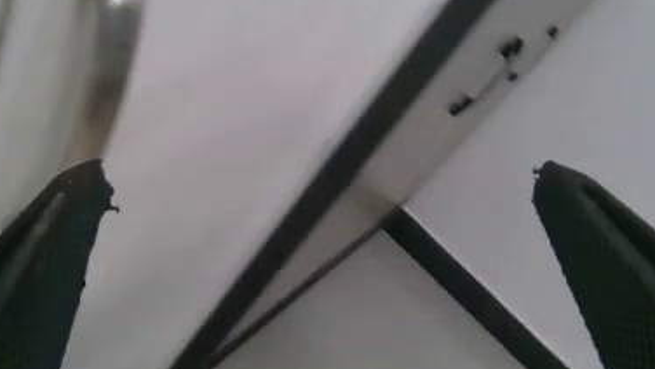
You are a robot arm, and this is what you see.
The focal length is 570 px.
point 47,73 depth value: 16.6 cm
estimated 3D distance, point 471,218 to point 32,14: 120.3 cm
depth reading for point 471,218: 128.0 cm
nearer item, point 600,67 vs point 21,4: point 21,4
point 507,338 camera distance: 128.9 cm
camera-to-point 180,72 distance: 23.5 cm
